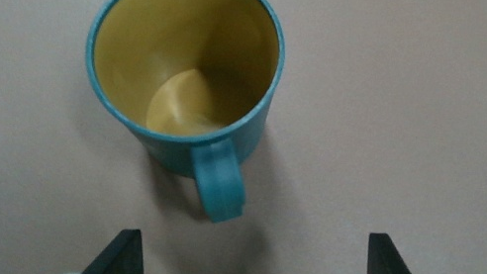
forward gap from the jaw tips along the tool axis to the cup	71 millimeters.
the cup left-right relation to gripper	Left.
